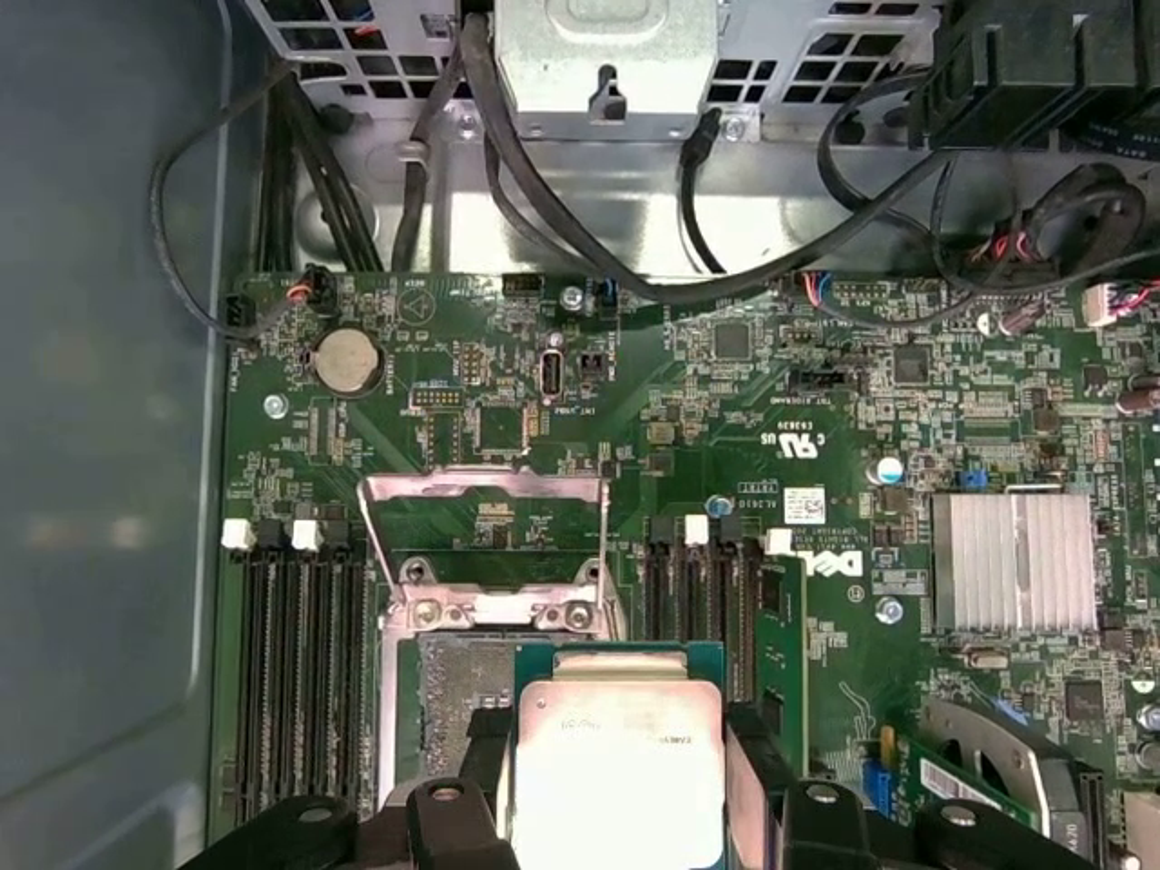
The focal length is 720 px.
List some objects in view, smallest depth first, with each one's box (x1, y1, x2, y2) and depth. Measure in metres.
black cable: [460, 14, 948, 304]; 0.165 m
silver heatsink: [932, 493, 1097, 633]; 0.216 m
black cable: [149, 62, 292, 343]; 0.216 m
black memory slot: [236, 553, 266, 825]; 0.217 m
black memory slot: [332, 566, 359, 799]; 0.218 m
black memory slot: [736, 538, 763, 701]; 0.218 m
black memory slot: [301, 556, 330, 794]; 0.219 m
black memory slot: [701, 538, 732, 642]; 0.220 m
black memory slot: [683, 546, 718, 640]; 0.220 m
green expansion card: [214, 276, 1160, 837]; 0.220 m
black memory slot: [663, 544, 692, 642]; 0.220 m
black memory slot: [270, 555, 299, 803]; 0.221 m
black memory slot: [341, 560, 368, 807]; 0.222 m
black memory slot: [643, 544, 669, 640]; 0.222 m
black cable: [816, 71, 932, 250]; 0.224 m
black cable: [678, 109, 727, 274]; 0.238 m
black cable: [279, 80, 384, 272]; 0.243 m
black cable: [392, 49, 462, 272]; 0.251 m

